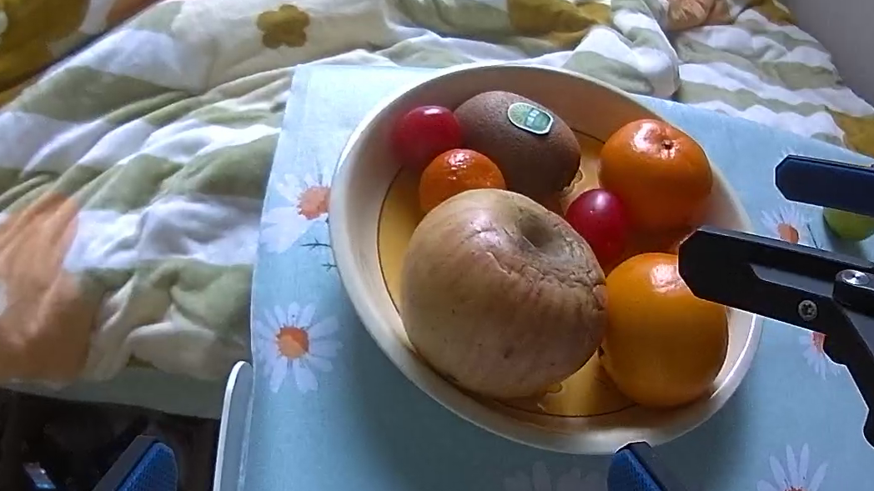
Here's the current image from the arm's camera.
Across, is the wrinkled brownish apple bigger than 2.8cm?
yes
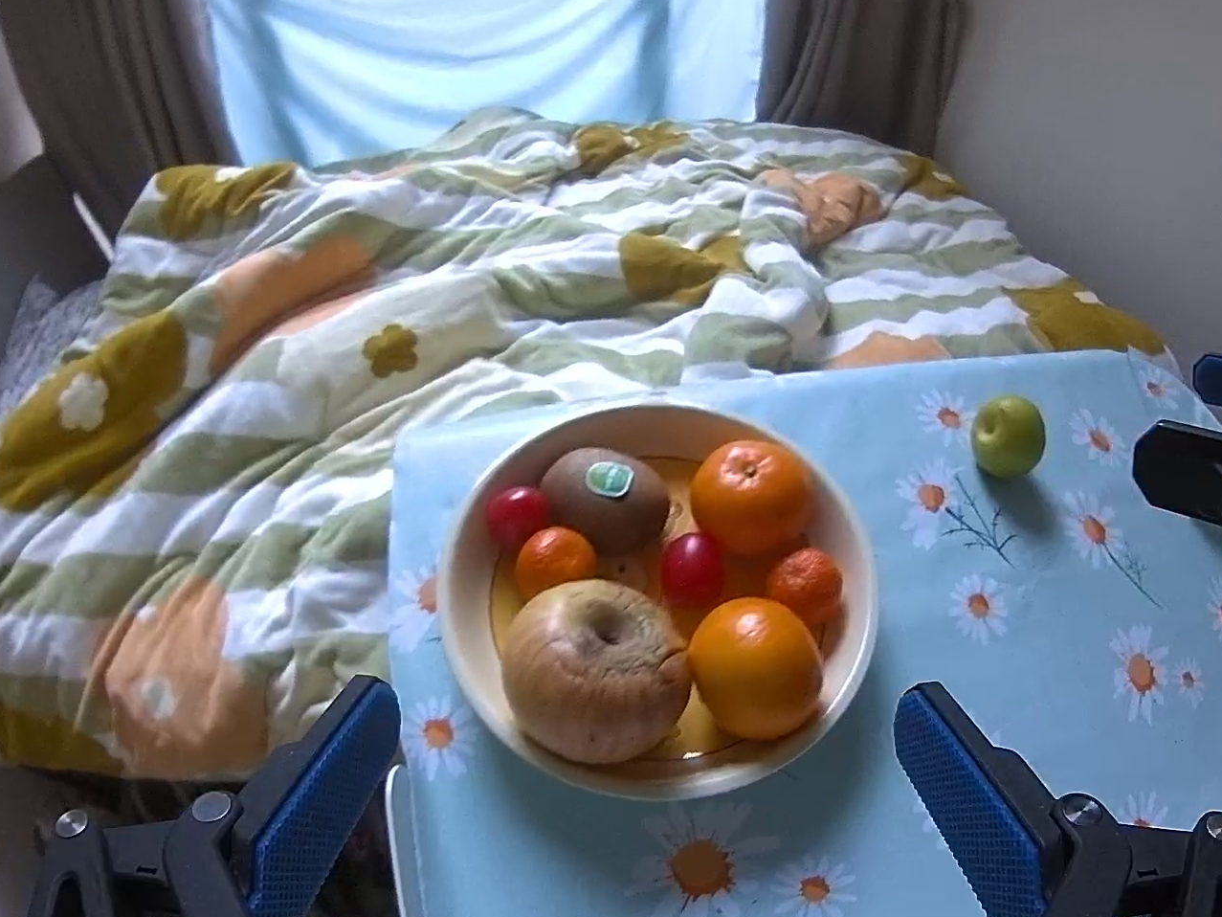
Across, is the bowl bigger than 9cm?
yes
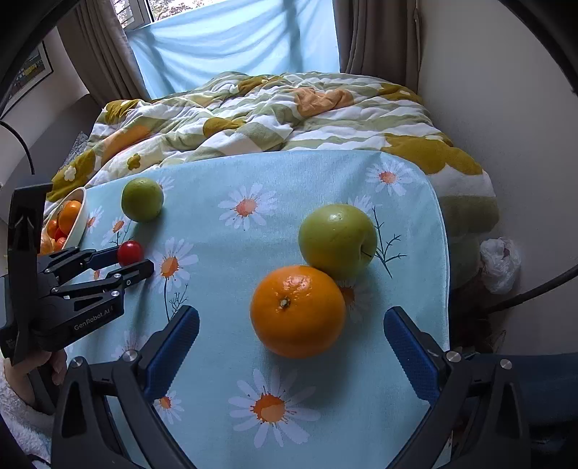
Across, is the large orange at pixel 298,306 bigger than 2.7cm?
yes
